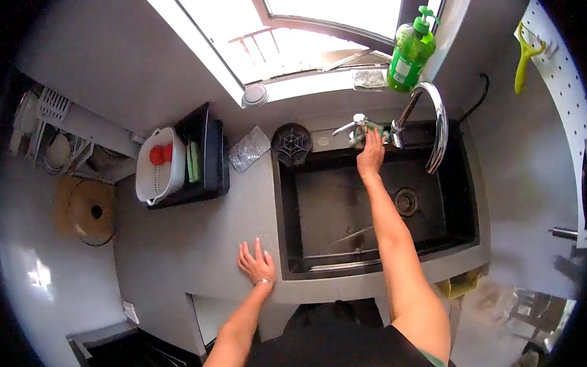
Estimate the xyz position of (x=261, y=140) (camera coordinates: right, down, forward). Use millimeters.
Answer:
(-101, -139, 627)

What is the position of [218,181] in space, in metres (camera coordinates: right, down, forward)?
(-0.203, -0.007, 0.522)

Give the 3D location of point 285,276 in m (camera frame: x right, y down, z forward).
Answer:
(-0.023, 0.272, 0.546)

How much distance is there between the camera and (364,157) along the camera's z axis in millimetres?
513

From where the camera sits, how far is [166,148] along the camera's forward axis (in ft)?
1.75

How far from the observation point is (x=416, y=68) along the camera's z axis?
0.35 meters

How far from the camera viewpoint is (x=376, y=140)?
0.53 metres

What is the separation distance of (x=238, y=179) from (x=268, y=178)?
4.03 inches

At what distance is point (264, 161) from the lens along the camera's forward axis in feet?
2.03

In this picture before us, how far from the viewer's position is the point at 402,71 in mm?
377

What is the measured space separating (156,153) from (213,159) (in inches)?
9.04

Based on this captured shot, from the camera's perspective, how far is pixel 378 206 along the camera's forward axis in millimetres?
436

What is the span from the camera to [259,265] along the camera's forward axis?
536mm

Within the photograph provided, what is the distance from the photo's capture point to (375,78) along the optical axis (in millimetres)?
470
